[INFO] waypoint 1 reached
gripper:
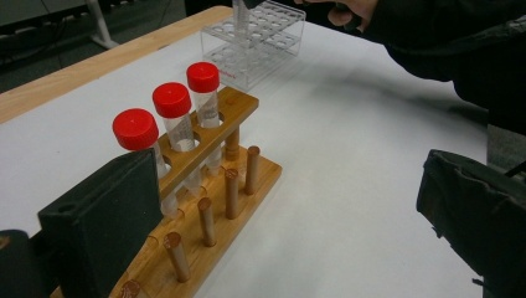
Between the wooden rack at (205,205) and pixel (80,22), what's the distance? roughly 224.9cm
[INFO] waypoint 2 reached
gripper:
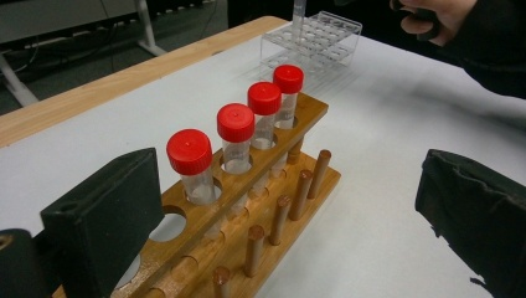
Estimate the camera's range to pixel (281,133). Approximately 20.7cm.
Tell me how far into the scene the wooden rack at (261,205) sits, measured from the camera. It's about 24.2cm away.
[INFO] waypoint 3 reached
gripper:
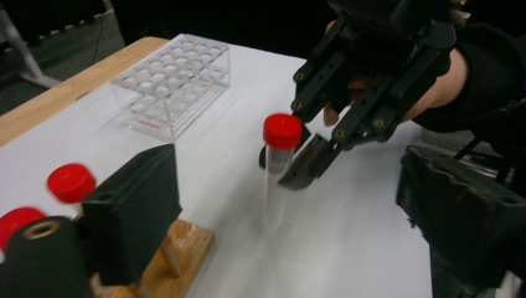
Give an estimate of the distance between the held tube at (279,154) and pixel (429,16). ~11.0cm
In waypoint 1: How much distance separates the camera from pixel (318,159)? Around 30.8cm.
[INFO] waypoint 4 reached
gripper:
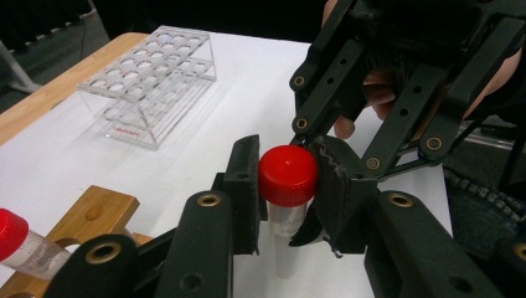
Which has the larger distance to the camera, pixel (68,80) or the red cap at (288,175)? Pixel (68,80) is farther.
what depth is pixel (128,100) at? It's about 26.6cm away.
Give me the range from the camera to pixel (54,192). Around 27.9cm.
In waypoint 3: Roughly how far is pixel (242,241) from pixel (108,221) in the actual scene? About 20.7cm apart.
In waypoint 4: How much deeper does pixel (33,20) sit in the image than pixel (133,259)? Roughly 174.9cm.
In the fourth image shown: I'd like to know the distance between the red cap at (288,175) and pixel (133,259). That's roughly 4.9cm.
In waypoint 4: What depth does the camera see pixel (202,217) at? Approximately 6.3cm.
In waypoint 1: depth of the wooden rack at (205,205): Roughly 17.4cm from the viewpoint.
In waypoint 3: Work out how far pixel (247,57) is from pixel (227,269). Around 41.1cm.
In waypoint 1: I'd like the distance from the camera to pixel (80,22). Somewhere near 183.7cm.
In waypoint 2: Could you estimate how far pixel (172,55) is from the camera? Estimated at 50.7cm.
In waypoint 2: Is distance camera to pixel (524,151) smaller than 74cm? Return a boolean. True
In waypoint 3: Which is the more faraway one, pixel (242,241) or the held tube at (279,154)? Pixel (242,241) is further away.
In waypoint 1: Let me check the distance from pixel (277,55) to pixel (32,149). ~36.4cm
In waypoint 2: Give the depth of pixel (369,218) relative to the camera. About 25.8cm from the camera.
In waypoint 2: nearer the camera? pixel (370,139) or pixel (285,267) It looks like pixel (285,267) is nearer.
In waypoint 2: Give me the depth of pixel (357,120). 37.0cm, roughly.
